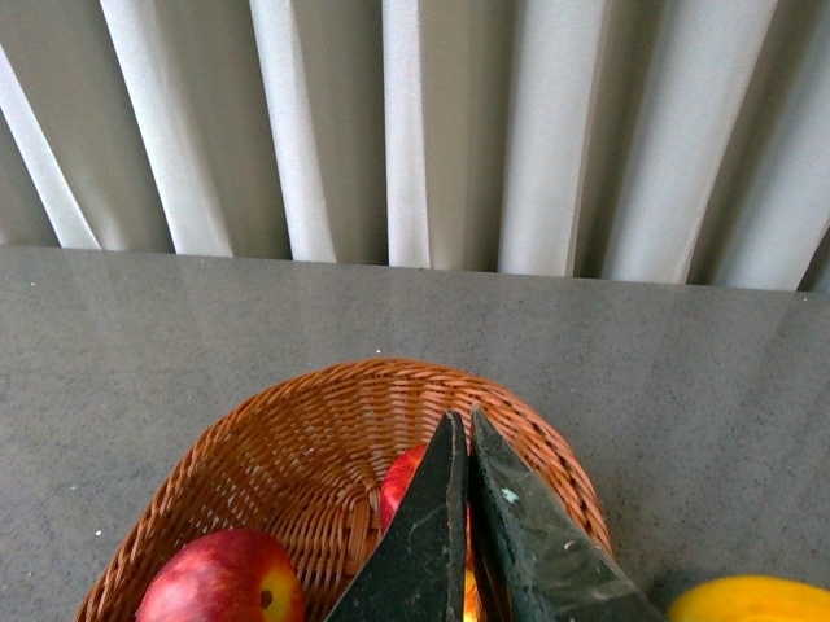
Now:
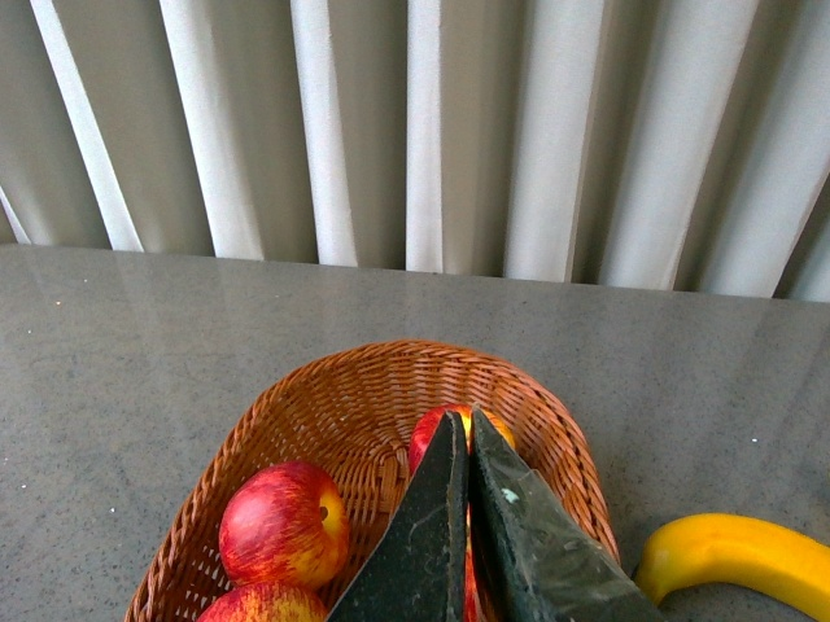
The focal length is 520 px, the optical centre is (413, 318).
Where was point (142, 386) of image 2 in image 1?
[82, 411]
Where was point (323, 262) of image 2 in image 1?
[297, 257]
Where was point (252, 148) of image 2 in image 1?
[211, 132]
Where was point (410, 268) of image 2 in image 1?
[393, 263]
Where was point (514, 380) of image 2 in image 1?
[506, 408]
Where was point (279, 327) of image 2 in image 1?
[244, 336]
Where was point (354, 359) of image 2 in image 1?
[319, 383]
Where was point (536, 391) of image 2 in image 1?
[533, 424]
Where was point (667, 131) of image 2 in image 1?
[682, 105]
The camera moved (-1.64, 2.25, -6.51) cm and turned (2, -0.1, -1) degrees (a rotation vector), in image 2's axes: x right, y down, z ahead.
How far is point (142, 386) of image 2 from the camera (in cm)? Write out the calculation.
In image 1: (82, 411)
Lens distortion: small
With the camera's turn undone = (82, 411) rotated by (-2, 0.1, 1) degrees = (79, 424)
Disparity in x = 79 - 142 = -63 px
Pixels from centre = 79 - 413 = -334 px
Depth = (focal length · move right - pixels from centre · move ahead) / disparity = (520 · (-1.64) - (-334) · (-6.51)) / (-63) = (-852.8 - 2174.34) / (-63) = -3027.14 / (-63) = 48.0 cm
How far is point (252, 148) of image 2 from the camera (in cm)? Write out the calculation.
In image 1: (211, 132)
Lens distortion: small
With the camera's turn undone = (211, 132) rotated by (-2, 0.1, 1) degrees = (218, 149)
Disparity in x = 218 - 252 = -34 px
Pixels from centre = 218 - 413 = -195 px
Depth = (focal length · move right - pixels from centre · move ahead) / disparity = (520 · (-1.64) - (-195) · (-6.51)) / (-34) = (-852.8 - 1269.45) / (-34) = -2122.25 / (-34) = 62.4 cm
